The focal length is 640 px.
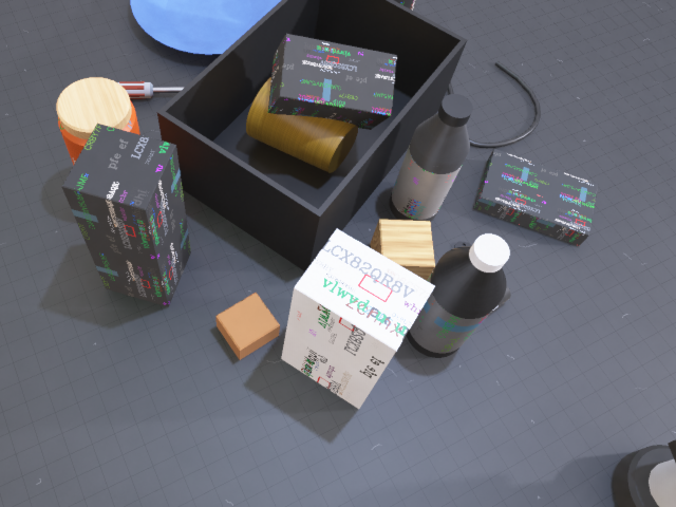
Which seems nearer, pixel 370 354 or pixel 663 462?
pixel 370 354

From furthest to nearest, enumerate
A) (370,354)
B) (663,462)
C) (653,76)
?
(653,76) > (663,462) > (370,354)

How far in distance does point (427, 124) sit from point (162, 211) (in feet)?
0.91

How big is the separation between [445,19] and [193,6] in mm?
357

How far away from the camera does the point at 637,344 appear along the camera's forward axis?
72.0cm

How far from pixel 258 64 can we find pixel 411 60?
7.51 inches

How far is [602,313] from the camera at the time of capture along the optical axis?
0.73 meters

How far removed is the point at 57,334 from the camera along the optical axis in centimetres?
63.4

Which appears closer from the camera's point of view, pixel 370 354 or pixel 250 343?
pixel 370 354

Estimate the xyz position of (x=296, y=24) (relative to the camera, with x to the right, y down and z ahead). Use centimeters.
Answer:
(-5.2, -28.3, 79.1)

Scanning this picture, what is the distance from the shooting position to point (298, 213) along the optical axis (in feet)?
2.04

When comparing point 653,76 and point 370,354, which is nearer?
point 370,354

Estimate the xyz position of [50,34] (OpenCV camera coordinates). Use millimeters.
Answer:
(-379, -289, 821)

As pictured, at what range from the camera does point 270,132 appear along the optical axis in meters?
0.72

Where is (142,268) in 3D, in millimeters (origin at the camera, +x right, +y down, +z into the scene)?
(-186, 15, 596)

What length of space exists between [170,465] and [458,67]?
0.63m

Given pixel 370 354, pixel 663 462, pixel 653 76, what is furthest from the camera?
pixel 653 76

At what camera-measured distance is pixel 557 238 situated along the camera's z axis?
2.533 feet

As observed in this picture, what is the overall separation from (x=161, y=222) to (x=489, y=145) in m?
0.45

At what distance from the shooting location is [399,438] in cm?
63.4

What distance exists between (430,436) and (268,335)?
18.8 cm

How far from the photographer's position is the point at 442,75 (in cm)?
72.9

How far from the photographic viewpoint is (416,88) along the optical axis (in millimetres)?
830
